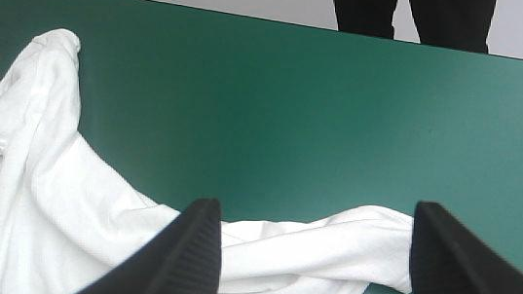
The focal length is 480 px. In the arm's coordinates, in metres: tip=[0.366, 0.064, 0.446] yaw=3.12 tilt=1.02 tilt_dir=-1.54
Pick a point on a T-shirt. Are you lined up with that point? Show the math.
T-shirt: pixel (118, 238)
Spot straight below the gripper: below the image
Gap right in the image ≈ -0.232 m
Gap up in the image ≈ 0.148 m
Image right, in the arm's axes = (cos(yaw), sin(yaw)) = (cos(3.12), sin(3.12)) = (-1.000, 0.022)
Image up, in the arm's axes = (-sin(yaw), cos(yaw)) = (-0.022, -1.000)
Move = gap right × image right + gap up × image up = -0.232 × (-1.000, 0.022) + 0.148 × (-0.022, -1.000) = (0.229, -0.153) m
Goal = tip + move = (0.366, 0.064) + (0.229, -0.153) = (0.595, -0.089) m
Length of the move = √(0.229² + (-0.153)²) = 0.275 m
Lined up (within 0.02 m)? 0.275 ≥ 0.02, so no
